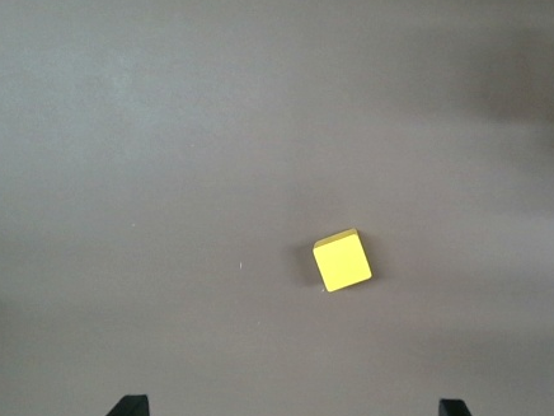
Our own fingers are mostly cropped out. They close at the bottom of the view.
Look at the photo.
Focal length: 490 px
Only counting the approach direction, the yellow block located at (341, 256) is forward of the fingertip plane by 0.35m.
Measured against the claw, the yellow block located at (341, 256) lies right.
